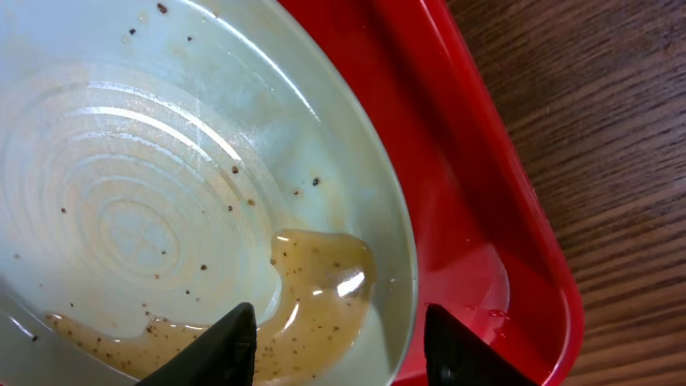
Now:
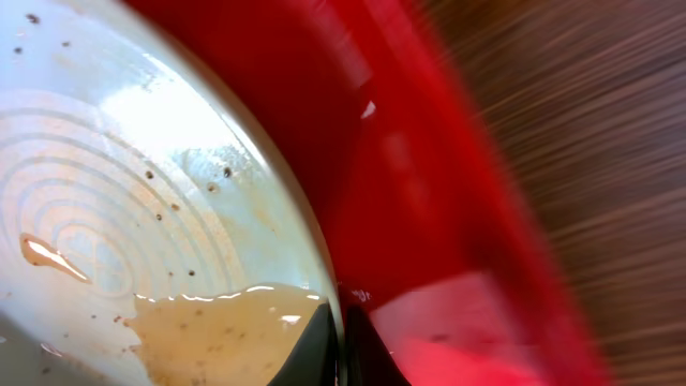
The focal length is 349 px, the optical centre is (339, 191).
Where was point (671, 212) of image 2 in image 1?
[603, 100]
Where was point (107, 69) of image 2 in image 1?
out of view
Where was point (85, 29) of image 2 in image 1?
out of view
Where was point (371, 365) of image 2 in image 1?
on the gripper
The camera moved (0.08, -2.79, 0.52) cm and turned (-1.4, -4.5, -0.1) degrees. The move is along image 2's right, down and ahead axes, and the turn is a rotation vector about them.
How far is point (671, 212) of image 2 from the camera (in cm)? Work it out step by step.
In image 1: (603, 100)
Lens distortion: small
With the camera's turn undone = (603, 100) rotated by (1.4, 4.5, 0.1) degrees = (651, 85)
Shift in y = 85 − 212 = -127 px
Pixels from centre = 85 − 191 = -106 px
Depth = (focal length × move down − pixels from centre × move ahead) ÷ shift = (349 × (-2.79) − (-106) × 0.52) ÷ (-127) = (-973.71 − (-55.12)) ÷ (-127) = -918.59 ÷ (-127) = 7.2 cm
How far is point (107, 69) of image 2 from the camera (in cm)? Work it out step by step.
In image 1: out of view, so can't triangulate
Depth ≈ 8.5 cm
